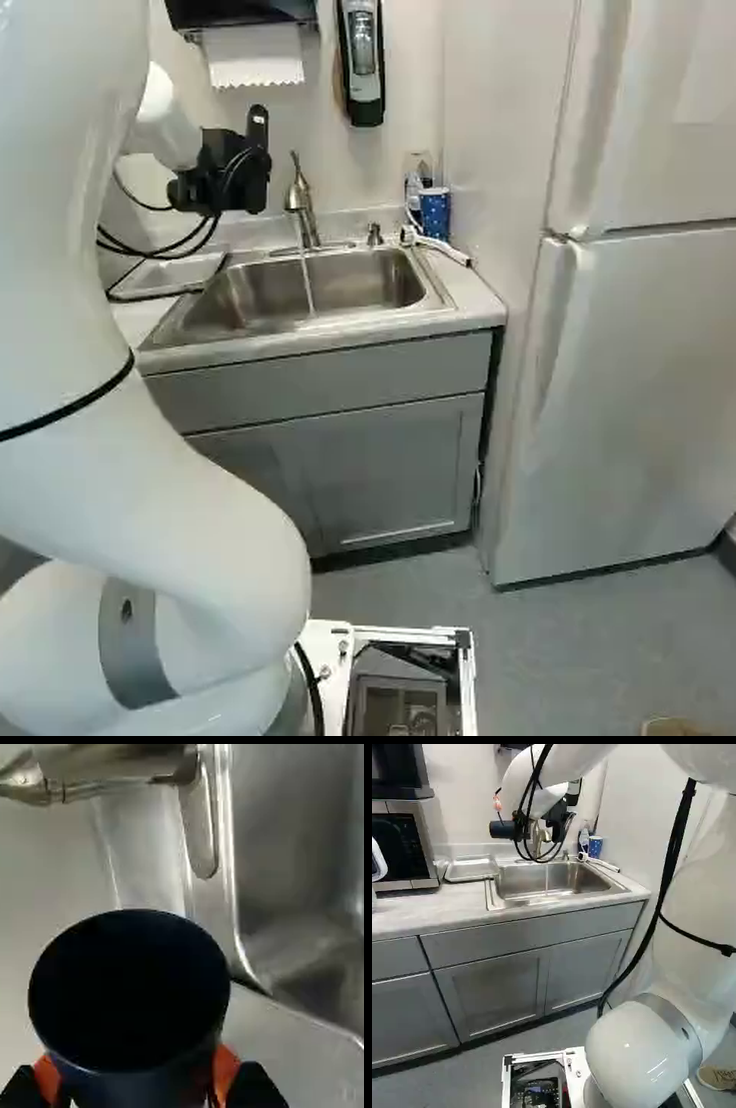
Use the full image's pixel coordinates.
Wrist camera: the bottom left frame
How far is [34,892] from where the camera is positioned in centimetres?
42.9

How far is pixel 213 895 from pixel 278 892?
0.256ft

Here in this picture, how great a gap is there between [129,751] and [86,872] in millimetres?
323

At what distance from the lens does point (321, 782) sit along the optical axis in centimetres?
43.4

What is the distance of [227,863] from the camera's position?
0.410 meters

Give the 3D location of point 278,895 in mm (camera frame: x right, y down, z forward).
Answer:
(116, -33, 443)

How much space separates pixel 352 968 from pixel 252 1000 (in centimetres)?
11.7

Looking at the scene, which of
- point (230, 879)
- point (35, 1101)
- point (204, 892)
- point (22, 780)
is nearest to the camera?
point (35, 1101)

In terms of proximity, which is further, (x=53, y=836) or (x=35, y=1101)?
(x=53, y=836)

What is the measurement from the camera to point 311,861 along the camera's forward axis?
455 millimetres

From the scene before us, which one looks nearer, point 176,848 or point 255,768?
point 255,768

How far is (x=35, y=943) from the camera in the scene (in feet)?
1.441

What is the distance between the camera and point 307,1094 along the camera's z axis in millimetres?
379

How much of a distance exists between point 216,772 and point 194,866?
108 mm

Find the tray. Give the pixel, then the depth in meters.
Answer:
(317, 1061), 0.355 meters

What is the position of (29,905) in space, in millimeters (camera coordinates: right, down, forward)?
(-202, -28, 428)

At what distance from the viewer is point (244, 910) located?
16.74 inches

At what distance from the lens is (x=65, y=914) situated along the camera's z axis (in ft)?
1.503
